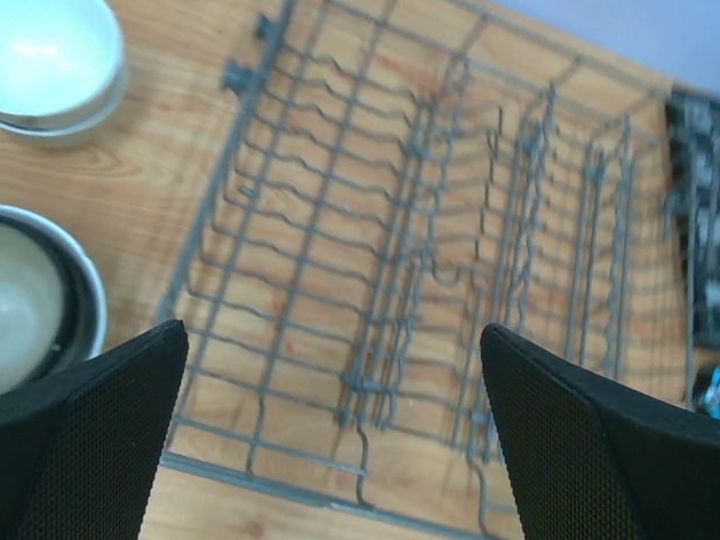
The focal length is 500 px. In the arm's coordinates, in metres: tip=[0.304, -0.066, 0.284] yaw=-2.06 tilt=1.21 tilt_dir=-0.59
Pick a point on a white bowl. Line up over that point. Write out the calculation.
White bowl: pixel (25, 54)
Where the gripper would land: (248, 394)
Offset right in the picture: about -0.195 m
Offset up in the picture: about 0.244 m
Picture right, in the arm's axes = (cos(yaw), sin(yaw)) = (cos(-2.06), sin(-2.06)) = (-0.470, -0.883)
Picture up, in the arm's axes = (-sin(yaw), cos(yaw)) = (0.883, -0.470)
Move = offset right * picture right + offset up * picture up = -0.195 * (-0.470, -0.883) + 0.244 * (0.883, -0.470) = (0.307, 0.058) m
Goal = tip + move = (0.304, -0.066) + (0.307, 0.058) = (0.611, -0.008) m
Length of the move = sqrt(0.307^2 + 0.058^2) = 0.312 m
Lined up to begin with (within 0.02 m)? 0.312 >= 0.02, so no
